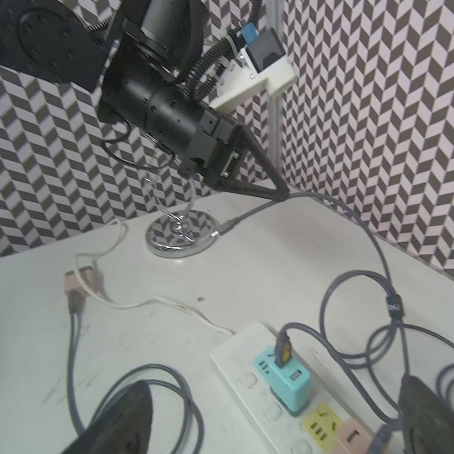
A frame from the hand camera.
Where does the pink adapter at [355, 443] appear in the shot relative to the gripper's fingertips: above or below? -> below
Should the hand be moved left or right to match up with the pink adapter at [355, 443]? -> right
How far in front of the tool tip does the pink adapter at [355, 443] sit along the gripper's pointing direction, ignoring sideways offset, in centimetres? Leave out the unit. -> 7.2
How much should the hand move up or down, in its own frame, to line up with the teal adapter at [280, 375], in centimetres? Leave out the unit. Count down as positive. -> 15.4
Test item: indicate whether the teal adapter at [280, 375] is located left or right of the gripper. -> right
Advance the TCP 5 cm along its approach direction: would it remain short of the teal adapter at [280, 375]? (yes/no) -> yes
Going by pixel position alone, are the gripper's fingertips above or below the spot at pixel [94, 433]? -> above
